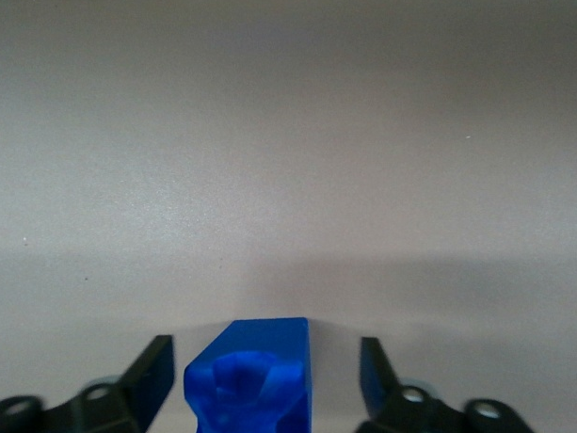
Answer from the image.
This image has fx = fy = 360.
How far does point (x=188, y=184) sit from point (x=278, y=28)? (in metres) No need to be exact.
Approx. 0.11 metres
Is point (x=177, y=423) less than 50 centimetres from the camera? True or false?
True
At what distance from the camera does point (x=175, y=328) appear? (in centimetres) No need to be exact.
Approx. 22 centimetres
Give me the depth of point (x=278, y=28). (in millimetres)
Approx. 228 millimetres
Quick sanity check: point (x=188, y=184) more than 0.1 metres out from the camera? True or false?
True
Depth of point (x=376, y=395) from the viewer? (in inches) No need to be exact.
Approx. 4 inches
